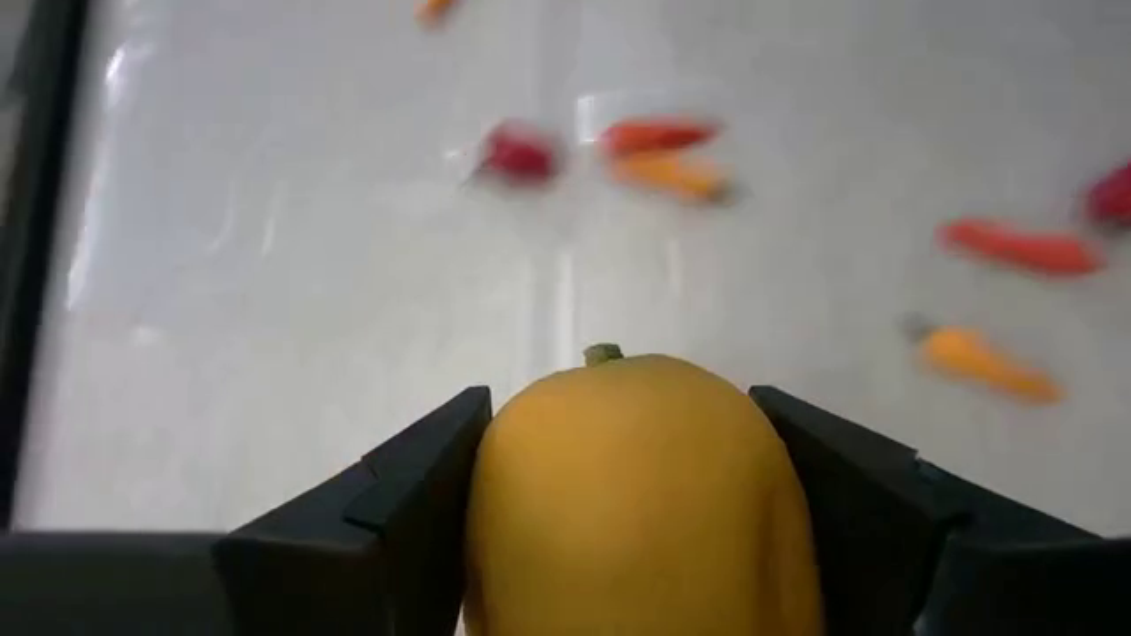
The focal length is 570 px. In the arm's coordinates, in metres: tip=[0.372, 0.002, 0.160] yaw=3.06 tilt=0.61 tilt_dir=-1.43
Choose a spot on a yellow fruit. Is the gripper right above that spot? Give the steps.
Yellow fruit: at (642, 486)
Going straight down, the gripper lands at: (623, 423)
Error right in the picture ≈ 0.005 m
Error up in the picture ≈ -0.011 m
Picture right, in the arm's axes = (cos(yaw), sin(yaw)) = (cos(3.06), sin(3.06)) = (-0.997, 0.082)
Picture up, in the arm's axes = (-sin(yaw), cos(yaw)) = (-0.082, -0.997)
Move = error right * picture right + error up * picture up = 0.005 * (-0.997, 0.082) + (-0.011) * (-0.082, -0.997) = (-0.004, 0.011) m
Target = tip + move = (0.372, 0.002) + (-0.004, 0.011) = (0.368, 0.013) m
Distance to move = sqrt((-0.004)^2 + 0.011^2) = 0.012 m
Lined up (within 0.02 m)? 0.012 < 0.02, so yes
